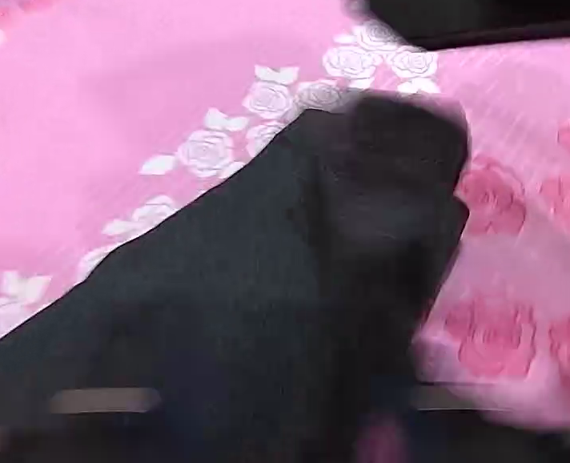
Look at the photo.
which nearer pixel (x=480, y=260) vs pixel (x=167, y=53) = pixel (x=480, y=260)
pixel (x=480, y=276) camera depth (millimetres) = 163
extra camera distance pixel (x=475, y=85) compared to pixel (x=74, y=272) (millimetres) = 42
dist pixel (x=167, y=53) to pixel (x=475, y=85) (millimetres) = 157
